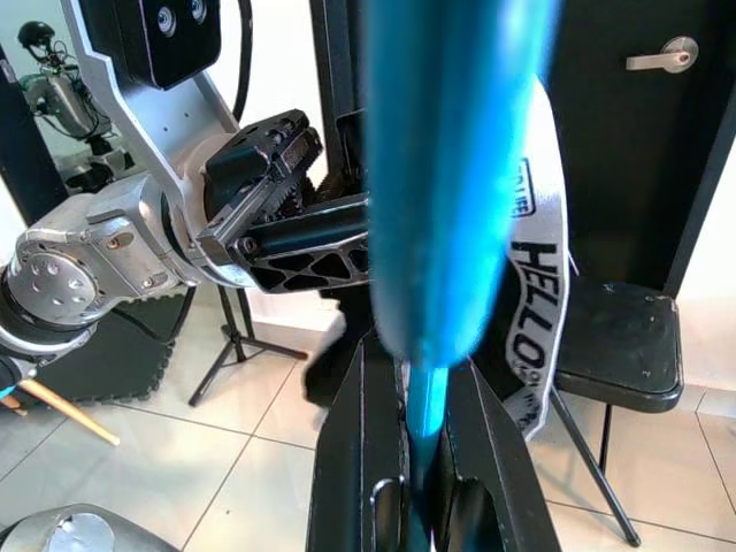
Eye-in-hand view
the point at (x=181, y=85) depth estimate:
17 centimetres.
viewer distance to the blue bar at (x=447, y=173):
5 centimetres.
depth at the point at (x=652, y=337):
86 centimetres.
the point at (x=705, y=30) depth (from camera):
83 centimetres.
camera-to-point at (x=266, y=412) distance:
118 centimetres.
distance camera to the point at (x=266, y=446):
110 centimetres.
